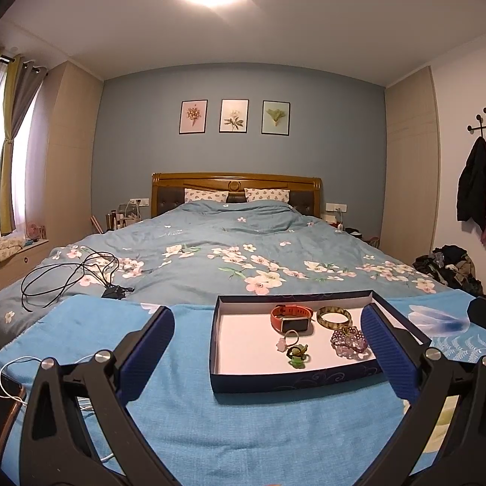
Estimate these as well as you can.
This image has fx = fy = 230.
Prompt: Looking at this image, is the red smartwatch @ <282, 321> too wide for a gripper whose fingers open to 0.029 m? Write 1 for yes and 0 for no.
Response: 1

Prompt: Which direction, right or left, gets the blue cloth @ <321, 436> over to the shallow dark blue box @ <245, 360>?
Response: left

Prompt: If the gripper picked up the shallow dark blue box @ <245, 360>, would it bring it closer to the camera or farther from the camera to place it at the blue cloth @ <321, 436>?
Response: closer

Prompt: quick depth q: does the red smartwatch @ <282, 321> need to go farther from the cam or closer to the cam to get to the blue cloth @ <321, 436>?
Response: closer

